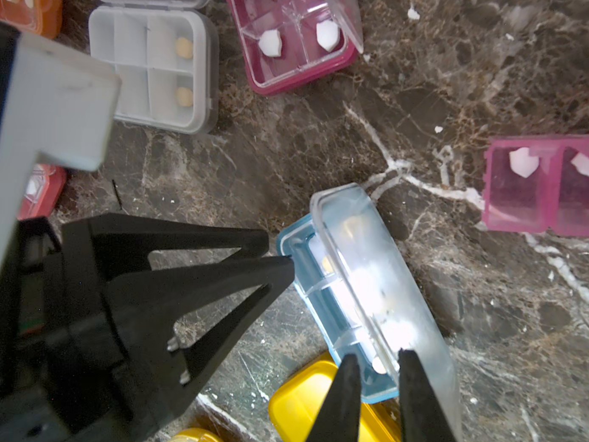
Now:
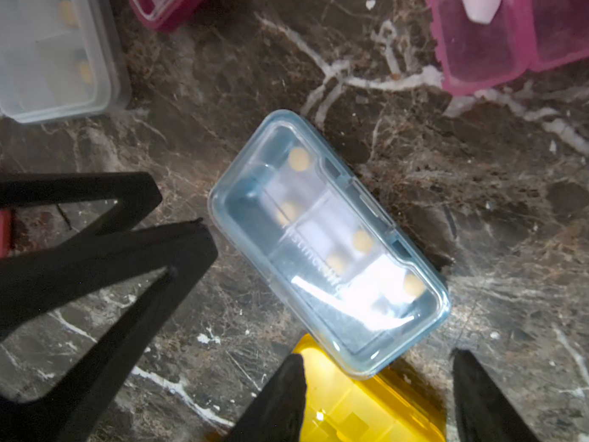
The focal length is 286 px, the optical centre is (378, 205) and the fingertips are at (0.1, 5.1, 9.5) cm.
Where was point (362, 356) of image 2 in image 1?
[363, 391]
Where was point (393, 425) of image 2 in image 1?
out of view
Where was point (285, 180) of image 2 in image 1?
[339, 239]
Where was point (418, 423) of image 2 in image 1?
out of view
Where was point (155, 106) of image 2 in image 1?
[234, 139]
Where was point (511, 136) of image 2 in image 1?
[522, 258]
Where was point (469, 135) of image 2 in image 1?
[490, 247]
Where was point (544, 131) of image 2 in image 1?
[547, 262]
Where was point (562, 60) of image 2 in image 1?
[573, 229]
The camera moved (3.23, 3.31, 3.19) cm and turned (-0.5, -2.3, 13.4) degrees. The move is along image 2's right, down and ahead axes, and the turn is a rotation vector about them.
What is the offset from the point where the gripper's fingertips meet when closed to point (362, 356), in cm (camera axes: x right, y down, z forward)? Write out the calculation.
In image 1: (363, 391)
Lens distortion: small
Corrected for the turn = (363, 391) rotated by (0.5, 2.3, -13.4) degrees = (417, 385)
Parallax in x = 417 − 362 = 55 px
Pixels from centre = 417 − 378 = 39 px
Depth = (focal length × move right − pixels from centre × move ahead) / parallax = (286 × 3.23 − 39 × 3.19) / 55 = (923.78 − 124.41) / 55 = 799.37 / 55 = 14.5 cm
Right of the camera ≈ -0.9 cm
Down from the camera ≈ 7.2 cm
From the fingertips = (right, down, depth) − fingertips = (-0.9, 7.2, 14.5) − (0.1, 5.1, 9.5) = (-1.0, 2.1, 5.0) cm
Between the fingers? no
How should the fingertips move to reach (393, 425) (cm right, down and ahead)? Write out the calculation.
In image 1: out of view, so can't triangulate
Depth by eye ≈ 14.9 cm
Right of the camera ≈ 0.7 cm
Down from the camera ≈ 10.7 cm
From the fingertips = (right, down, depth) − fingertips = (0.7, 10.7, 14.9) − (0.1, 5.1, 9.5) = (0.6, 5.6, 5.4) cm
Between the fingers? no
